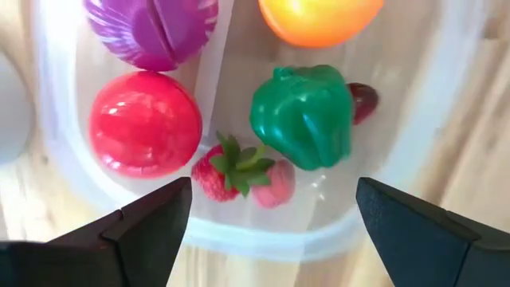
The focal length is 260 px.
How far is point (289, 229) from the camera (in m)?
0.188
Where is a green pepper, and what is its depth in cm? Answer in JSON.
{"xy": [303, 115], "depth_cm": 10.5}
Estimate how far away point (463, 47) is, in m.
0.140
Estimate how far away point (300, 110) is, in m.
0.105
